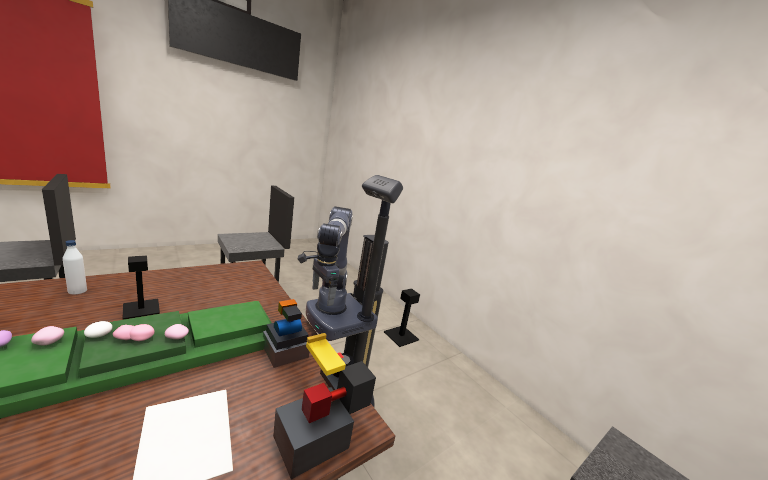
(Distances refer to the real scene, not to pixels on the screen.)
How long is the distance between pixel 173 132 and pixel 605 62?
4208mm

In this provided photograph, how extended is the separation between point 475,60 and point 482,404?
9.208 feet

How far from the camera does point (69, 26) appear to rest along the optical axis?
2839 mm

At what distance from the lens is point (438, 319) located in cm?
315.4

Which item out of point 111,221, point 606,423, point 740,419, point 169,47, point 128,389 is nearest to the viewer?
point 128,389

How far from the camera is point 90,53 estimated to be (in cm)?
297.1

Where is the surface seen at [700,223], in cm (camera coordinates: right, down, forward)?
(167.0, -8.7, 163.6)

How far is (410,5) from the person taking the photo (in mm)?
3232

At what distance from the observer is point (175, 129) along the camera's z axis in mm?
3636

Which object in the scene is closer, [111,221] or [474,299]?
[474,299]

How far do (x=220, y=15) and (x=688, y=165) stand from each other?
14.372ft

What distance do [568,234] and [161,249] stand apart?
441.4 cm

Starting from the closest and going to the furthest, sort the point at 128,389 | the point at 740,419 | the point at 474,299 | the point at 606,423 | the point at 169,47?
the point at 128,389 < the point at 740,419 < the point at 606,423 < the point at 474,299 < the point at 169,47

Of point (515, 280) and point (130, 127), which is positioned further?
point (130, 127)

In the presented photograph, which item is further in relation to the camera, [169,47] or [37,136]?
[169,47]

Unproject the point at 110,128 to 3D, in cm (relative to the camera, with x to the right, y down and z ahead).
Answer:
(-291.5, -118.8, 330.6)

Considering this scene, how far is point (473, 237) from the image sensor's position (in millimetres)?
2767

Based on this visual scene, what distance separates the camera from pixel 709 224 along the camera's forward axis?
5.284 feet

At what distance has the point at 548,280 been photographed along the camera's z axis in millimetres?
2270

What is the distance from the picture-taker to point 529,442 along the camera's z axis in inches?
83.19

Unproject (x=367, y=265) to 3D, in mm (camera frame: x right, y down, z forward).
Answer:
(-88, 136, 1652)

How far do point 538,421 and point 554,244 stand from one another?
1.319m

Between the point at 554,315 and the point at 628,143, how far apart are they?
121.4cm
